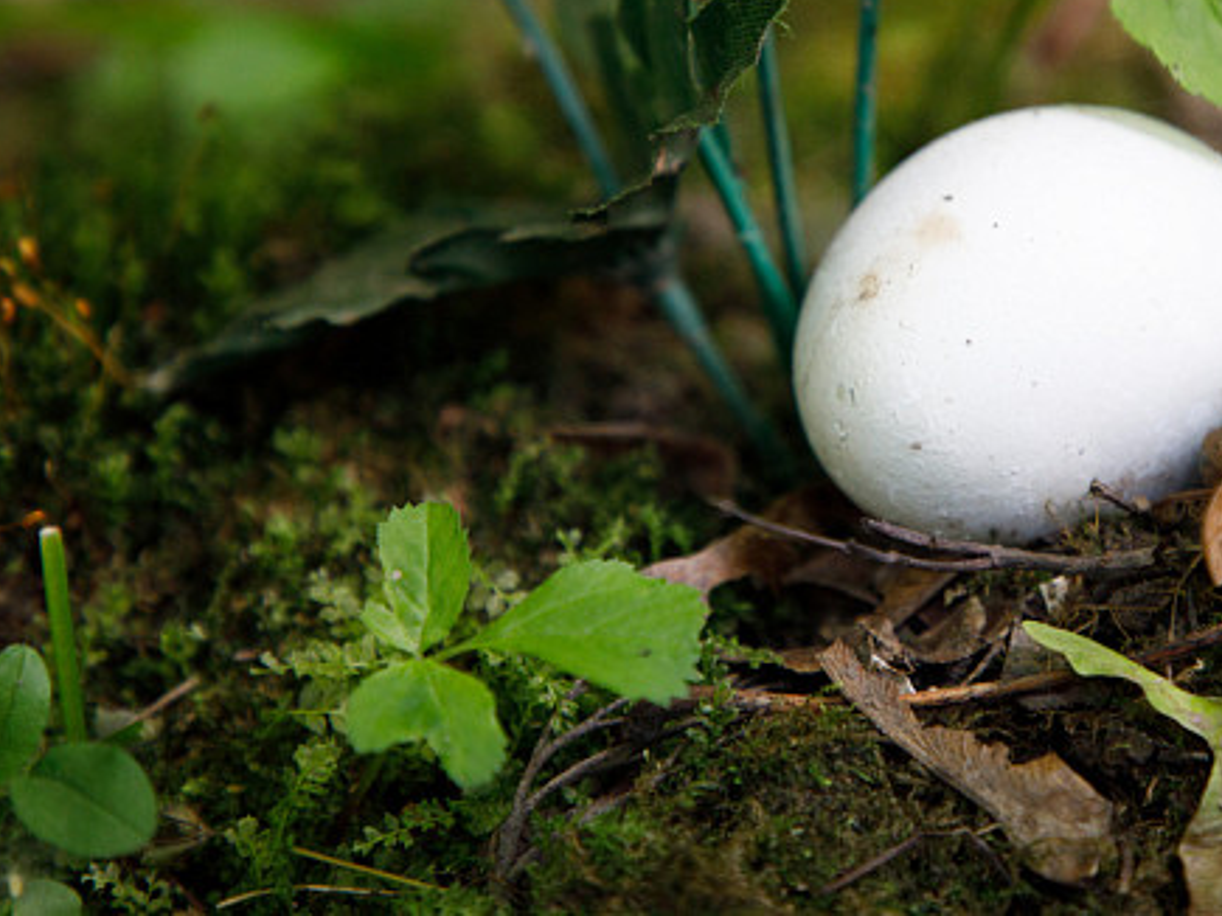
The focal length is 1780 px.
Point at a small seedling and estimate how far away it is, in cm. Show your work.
Position in the image: (537, 627)
Edges: (358, 684), (703, 622)
Apparent size = sqrt((703 - 358)**2 + (684 - 622)**2) = 351 px
Physical size ~ 3.4 cm
Depth = focal length * physical size / apparent size = 1780 * 3.4 / 351 = 17.2 cm
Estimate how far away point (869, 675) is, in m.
0.187
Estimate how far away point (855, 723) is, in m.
0.183
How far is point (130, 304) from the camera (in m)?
0.234
